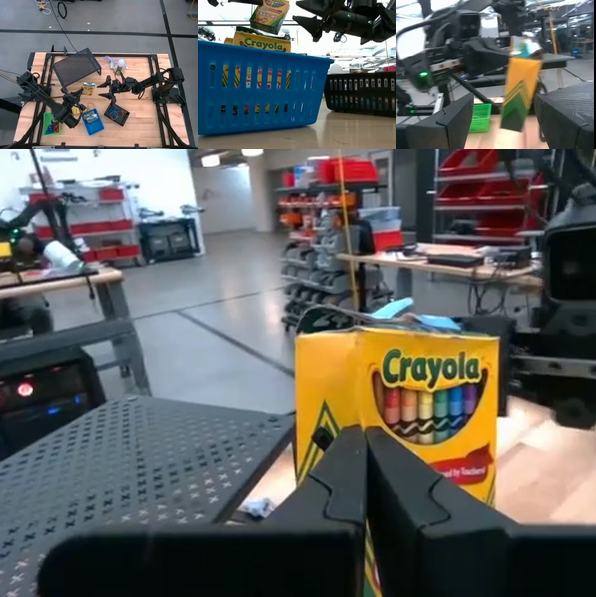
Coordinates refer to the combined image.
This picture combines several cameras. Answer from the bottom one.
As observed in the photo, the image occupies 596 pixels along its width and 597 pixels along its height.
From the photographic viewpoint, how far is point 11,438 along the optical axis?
221.7cm

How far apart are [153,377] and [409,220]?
3.851 meters

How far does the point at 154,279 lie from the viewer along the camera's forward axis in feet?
18.957

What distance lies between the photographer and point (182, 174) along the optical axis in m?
5.715

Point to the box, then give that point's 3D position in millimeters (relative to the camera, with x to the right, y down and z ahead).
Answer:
(406, 418), at (32, 14, 118)

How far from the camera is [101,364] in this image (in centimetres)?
284.4

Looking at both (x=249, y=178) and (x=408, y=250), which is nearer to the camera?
(x=408, y=250)

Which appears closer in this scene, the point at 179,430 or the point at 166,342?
the point at 179,430

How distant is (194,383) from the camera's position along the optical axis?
2.954 metres

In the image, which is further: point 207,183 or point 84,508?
point 207,183

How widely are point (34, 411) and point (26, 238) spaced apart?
3.106ft

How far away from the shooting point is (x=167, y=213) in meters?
5.753

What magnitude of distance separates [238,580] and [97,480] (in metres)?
0.321

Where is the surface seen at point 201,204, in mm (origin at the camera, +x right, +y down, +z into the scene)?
(-1329, -2325, 5753)

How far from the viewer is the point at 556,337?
21.8 cm

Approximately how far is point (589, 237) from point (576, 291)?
2.9cm

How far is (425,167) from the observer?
4.842 metres

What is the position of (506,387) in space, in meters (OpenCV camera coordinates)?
(0.120, 0.008, 0.226)
